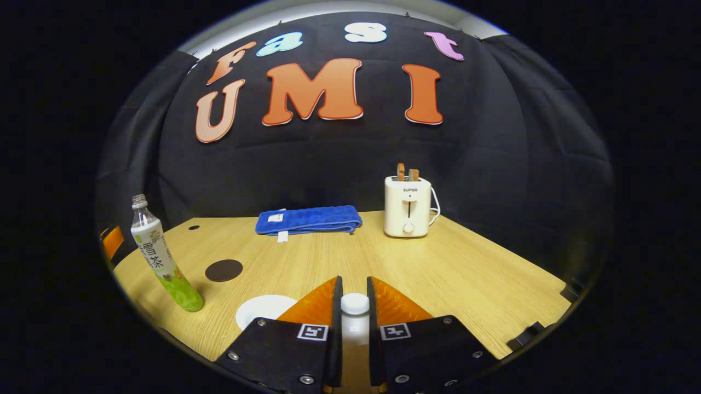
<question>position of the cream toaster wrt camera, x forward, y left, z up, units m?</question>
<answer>(0.441, -0.150, -0.017)</answer>
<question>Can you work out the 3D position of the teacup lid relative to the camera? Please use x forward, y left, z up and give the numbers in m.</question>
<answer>(0.099, -0.003, -0.083)</answer>
